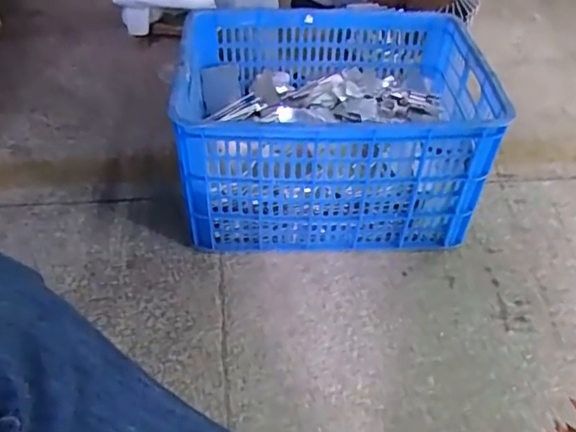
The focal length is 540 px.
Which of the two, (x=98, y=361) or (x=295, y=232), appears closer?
(x=98, y=361)

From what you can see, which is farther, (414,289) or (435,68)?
(435,68)

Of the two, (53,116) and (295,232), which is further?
(53,116)

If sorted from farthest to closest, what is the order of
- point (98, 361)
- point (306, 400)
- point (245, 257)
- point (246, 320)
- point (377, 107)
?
point (377, 107) → point (245, 257) → point (246, 320) → point (306, 400) → point (98, 361)

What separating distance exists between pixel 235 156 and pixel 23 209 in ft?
1.42

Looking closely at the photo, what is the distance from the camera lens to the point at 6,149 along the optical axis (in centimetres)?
105.5

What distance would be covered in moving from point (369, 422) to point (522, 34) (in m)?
1.23

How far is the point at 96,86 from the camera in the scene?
1235mm

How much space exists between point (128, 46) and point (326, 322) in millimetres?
872

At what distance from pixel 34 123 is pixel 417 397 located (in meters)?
0.89

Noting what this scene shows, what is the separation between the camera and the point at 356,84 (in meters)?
1.05

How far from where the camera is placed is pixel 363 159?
30.22 inches

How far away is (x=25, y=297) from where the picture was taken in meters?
0.34

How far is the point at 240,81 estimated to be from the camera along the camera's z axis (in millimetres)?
1042

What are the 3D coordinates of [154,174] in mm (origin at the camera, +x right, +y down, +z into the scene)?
(-252, -78, 1030)

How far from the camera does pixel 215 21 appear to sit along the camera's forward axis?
95.2 cm

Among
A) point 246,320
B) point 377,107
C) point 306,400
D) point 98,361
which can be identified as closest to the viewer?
point 98,361

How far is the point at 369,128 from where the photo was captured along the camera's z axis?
0.73 m

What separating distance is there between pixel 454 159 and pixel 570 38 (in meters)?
1.02

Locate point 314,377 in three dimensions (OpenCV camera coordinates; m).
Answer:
(0.036, 0.222, 0.739)

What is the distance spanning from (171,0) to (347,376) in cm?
89.0

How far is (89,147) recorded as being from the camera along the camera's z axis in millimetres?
1064

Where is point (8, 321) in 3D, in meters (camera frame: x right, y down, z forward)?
(-0.167, 0.063, 0.324)
